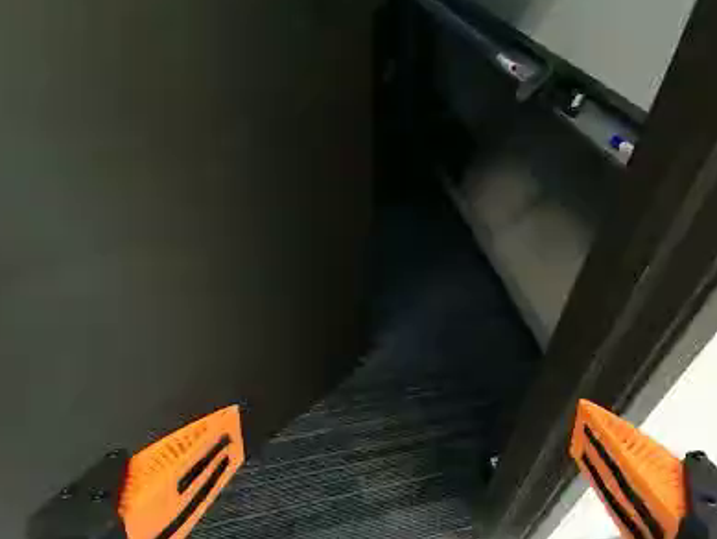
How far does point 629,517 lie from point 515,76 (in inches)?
43.28

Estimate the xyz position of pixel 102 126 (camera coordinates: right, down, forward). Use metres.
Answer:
(-0.260, -0.143, 0.491)

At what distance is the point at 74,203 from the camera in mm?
502

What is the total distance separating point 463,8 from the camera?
4.777 feet

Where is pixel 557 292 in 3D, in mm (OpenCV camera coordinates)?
(566, 66, 1203)

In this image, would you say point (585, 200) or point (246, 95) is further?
point (585, 200)

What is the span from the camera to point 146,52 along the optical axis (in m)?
0.49

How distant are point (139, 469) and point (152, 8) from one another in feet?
1.59

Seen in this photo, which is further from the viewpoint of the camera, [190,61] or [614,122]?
[614,122]

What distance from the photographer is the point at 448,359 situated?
1.22 metres

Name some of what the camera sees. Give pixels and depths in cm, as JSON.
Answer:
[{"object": "ledge", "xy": [599, 126], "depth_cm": 83.2}, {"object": "door panel", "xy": [70, 185], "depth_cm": 49.2}]

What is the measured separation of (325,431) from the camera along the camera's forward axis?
1.05 metres

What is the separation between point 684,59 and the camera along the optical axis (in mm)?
305

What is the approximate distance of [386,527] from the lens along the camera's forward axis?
86.8cm

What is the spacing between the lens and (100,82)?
473mm

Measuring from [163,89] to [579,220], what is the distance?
97.1 centimetres

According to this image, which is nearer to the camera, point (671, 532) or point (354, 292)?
point (671, 532)

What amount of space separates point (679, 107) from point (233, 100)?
0.48 metres
